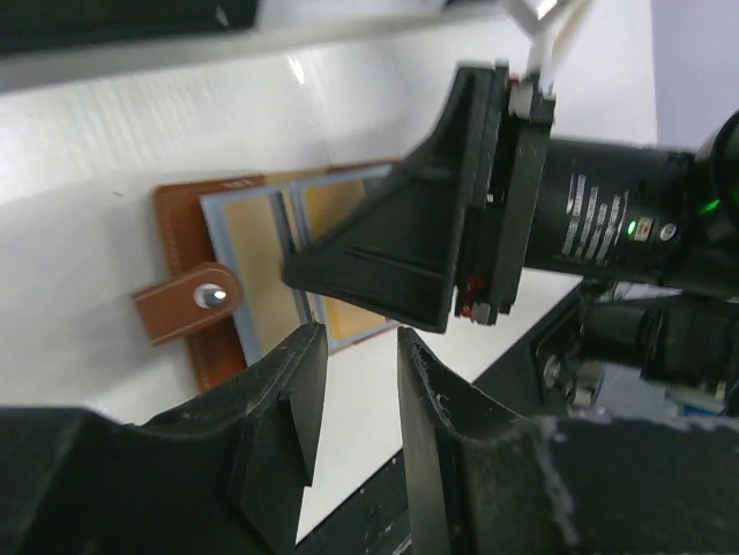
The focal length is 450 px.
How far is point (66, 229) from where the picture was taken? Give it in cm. 17.1cm
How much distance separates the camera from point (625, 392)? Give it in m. 0.562m
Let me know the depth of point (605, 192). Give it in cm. 16.0cm
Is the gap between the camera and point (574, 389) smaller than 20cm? no
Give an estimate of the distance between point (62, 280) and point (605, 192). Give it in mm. 206mm
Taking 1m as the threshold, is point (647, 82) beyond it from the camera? no
